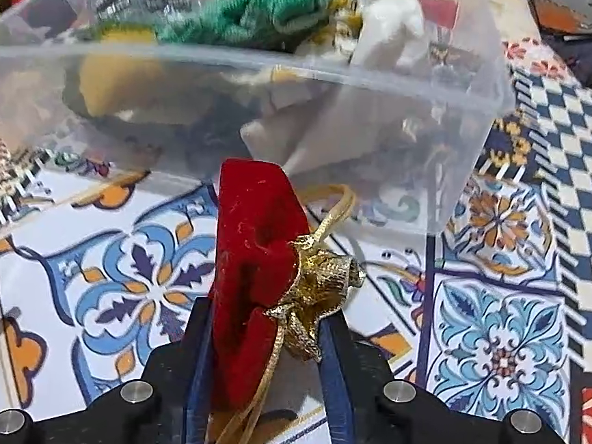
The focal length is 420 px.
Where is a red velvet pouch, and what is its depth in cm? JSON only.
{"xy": [260, 215], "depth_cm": 11.6}
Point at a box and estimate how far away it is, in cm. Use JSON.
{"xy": [401, 134], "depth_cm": 13.6}
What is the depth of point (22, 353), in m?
0.148
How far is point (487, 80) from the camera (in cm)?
12.8
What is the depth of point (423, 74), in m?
0.147
